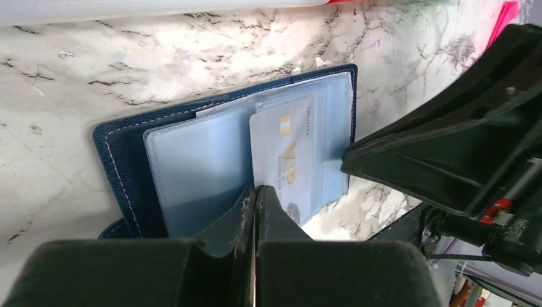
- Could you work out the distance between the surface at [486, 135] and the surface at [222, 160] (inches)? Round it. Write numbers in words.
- Six inches
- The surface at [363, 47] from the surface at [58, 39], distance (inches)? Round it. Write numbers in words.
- Seven inches
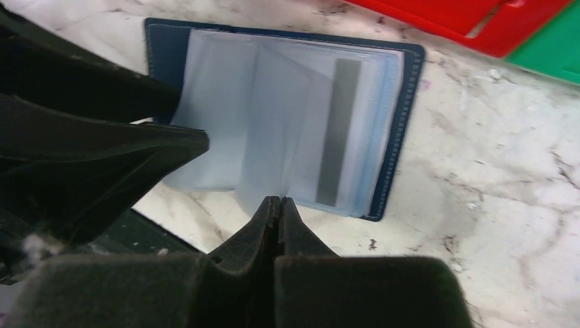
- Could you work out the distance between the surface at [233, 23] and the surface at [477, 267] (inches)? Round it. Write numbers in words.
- Eight inches
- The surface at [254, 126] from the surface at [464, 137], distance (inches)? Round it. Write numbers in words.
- Five inches
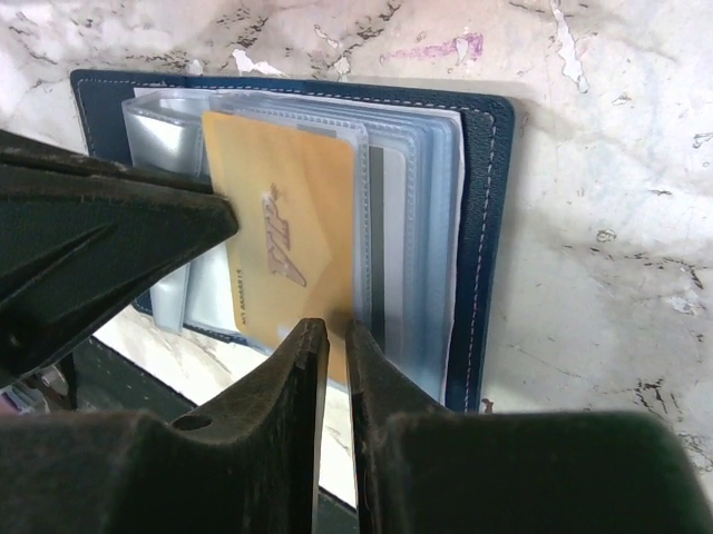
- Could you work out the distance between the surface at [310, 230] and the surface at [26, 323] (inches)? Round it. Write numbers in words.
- Three inches
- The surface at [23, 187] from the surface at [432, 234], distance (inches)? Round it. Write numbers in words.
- Four inches
